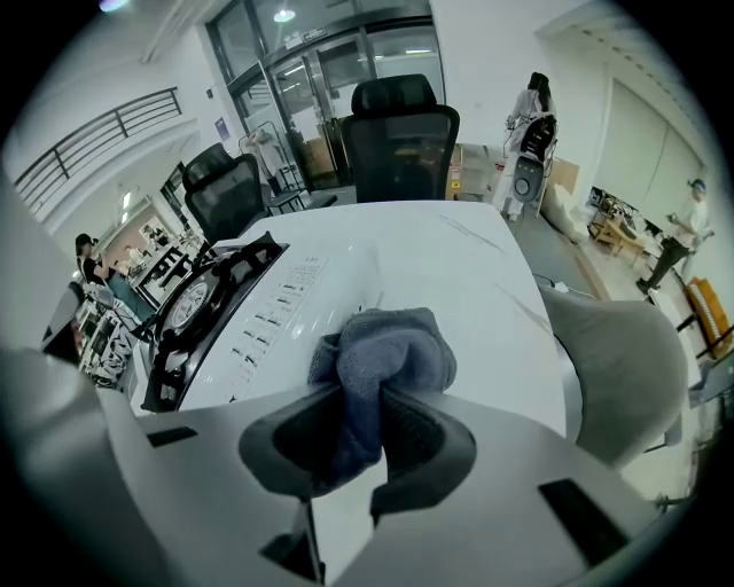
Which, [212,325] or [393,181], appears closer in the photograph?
[212,325]

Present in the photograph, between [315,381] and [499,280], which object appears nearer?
[315,381]

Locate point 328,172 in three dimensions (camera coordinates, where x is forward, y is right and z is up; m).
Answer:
(2.717, -0.619, 2.290)

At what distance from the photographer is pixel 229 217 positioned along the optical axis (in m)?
0.776

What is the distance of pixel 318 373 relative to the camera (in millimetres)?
104

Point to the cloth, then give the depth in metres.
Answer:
(385, 351), 0.099 metres

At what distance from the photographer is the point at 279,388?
0.284 ft

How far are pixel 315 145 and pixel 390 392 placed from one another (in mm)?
3588

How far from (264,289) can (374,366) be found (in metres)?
0.112

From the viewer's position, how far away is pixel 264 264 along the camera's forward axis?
16.9cm

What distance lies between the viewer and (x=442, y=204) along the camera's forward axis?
1.099 ft

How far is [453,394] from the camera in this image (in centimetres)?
13.5

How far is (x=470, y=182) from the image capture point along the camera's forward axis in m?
1.816

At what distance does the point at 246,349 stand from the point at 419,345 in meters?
0.117

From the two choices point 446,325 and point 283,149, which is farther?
point 283,149

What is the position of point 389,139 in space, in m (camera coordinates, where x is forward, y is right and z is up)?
(0.586, 0.115, 0.684)

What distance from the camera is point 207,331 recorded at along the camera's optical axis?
0.126 m

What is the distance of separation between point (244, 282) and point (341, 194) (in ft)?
10.169

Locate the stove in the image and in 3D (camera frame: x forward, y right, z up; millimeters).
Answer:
(212, 292), at (158, -167, 6)
